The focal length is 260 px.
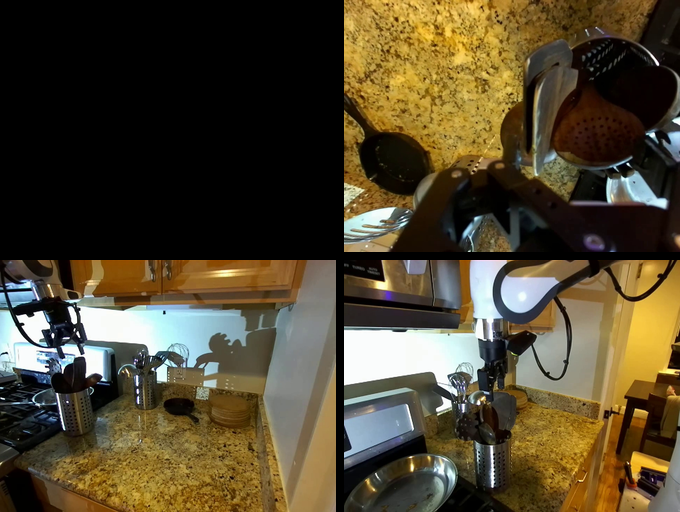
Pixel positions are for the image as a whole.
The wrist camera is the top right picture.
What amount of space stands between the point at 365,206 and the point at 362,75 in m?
0.28

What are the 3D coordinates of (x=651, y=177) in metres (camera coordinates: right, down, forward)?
(0.077, 0.029, 0.136)

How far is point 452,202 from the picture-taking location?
0.315 ft

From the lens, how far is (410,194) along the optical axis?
598mm

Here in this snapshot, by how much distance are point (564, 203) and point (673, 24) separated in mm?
399

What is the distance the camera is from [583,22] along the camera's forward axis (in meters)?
0.41

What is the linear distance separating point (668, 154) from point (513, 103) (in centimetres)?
37.8

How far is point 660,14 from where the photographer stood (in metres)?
0.37

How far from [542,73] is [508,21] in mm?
285

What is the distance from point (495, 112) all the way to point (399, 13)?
243 millimetres

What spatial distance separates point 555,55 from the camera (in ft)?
0.67

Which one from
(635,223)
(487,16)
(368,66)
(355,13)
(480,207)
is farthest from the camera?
(368,66)

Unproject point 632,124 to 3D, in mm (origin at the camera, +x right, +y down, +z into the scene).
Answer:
(107, -1, 220)

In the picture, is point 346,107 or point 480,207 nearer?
point 480,207

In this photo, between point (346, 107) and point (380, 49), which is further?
point (346, 107)

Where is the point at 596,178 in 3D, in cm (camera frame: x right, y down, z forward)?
(16.7, 10.4, 49.7)

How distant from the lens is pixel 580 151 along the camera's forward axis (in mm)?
229

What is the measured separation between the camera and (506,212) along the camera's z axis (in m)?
0.11

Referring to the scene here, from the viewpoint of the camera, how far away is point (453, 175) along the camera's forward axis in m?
0.11

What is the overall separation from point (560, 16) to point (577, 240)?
16.11 inches

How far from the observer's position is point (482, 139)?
0.54m

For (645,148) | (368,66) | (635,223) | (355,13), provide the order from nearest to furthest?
(635,223) → (645,148) → (355,13) → (368,66)
